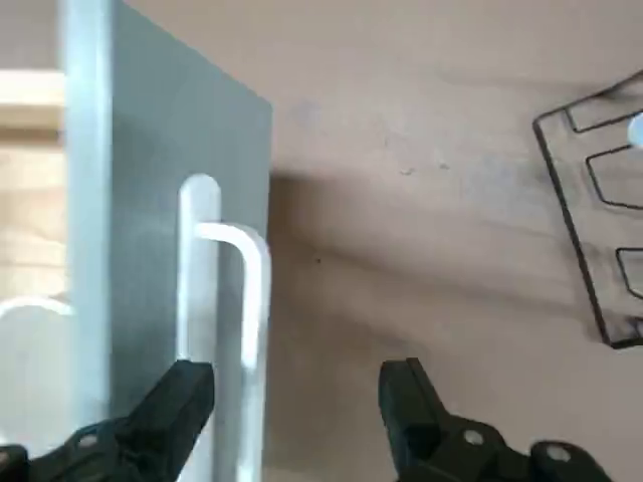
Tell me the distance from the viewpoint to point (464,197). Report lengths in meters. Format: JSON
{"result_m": 0.381}
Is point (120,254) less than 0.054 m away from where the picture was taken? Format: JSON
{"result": false}
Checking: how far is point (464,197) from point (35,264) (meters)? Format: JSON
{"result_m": 0.377}
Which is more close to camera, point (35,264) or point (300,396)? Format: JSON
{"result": "point (35,264)"}
